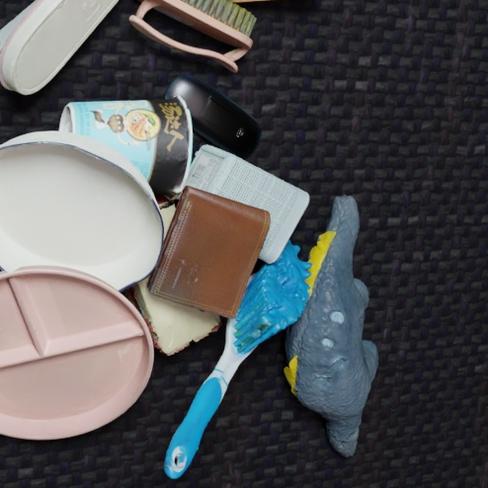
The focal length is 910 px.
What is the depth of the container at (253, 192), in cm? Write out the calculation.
Edges: (186, 175), (294, 230)
Actual size parallel to the image plane ≈ 13.5 cm
Size in pixels = √((294 - 186)² + (230 - 175)²) = 121 px
Depth = focal length · actual size / size in pixels = 910 · 13.5 / 121 = 101.5 cm
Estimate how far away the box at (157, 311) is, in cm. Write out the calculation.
Edges: (160, 209), (210, 334)
Actual size parallel to the image plane ≈ 14.7 cm
Size in pixels = √((210 - 160)² + (334 - 209)²) = 135 px
Depth = focal length · actual size / size in pixels = 910 · 14.7 / 135 = 99.1 cm
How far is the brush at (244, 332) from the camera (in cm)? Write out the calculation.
Edges: (298, 246), (173, 479)
Actual size parallel to the image plane ≈ 27.9 cm
Size in pixels = √((298 - 173)² + (479 - 246)²) = 264 px
Depth = focal length · actual size / size in pixels = 910 · 27.9 / 264 = 96.2 cm
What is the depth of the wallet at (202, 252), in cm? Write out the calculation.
Edges: (229, 199), (189, 307)
Actual size parallel to the image plane ≈ 12.0 cm
Size in pixels = √((229 - 189)² + (307 - 199)²) = 115 px
Depth = focal length · actual size / size in pixels = 910 · 12.0 / 115 = 95.0 cm
